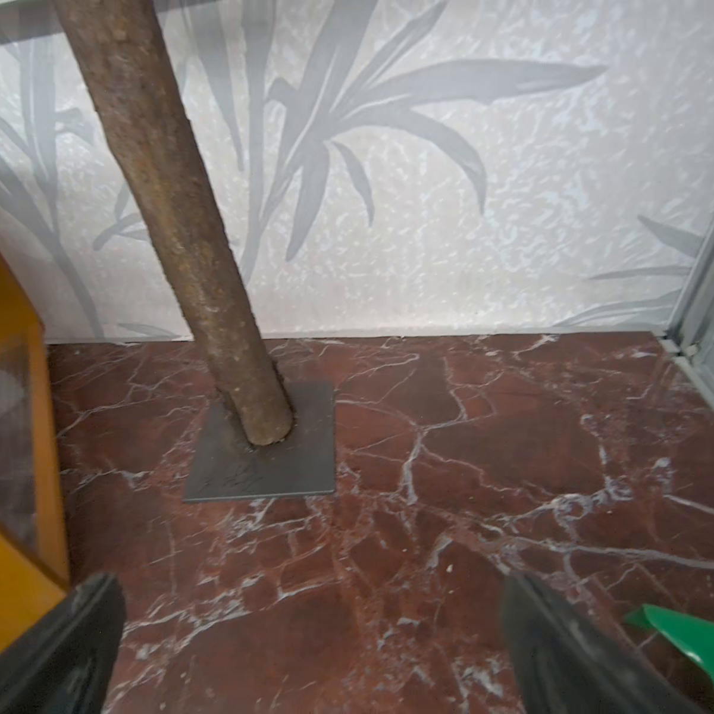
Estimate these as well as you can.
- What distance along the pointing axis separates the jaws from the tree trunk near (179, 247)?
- about 22.1 centimeters
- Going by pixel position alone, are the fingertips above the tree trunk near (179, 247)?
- no
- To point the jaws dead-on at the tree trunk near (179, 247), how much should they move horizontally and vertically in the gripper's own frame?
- left: 9.4 centimeters, up: 2.8 centimeters
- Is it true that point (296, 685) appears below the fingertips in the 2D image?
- yes
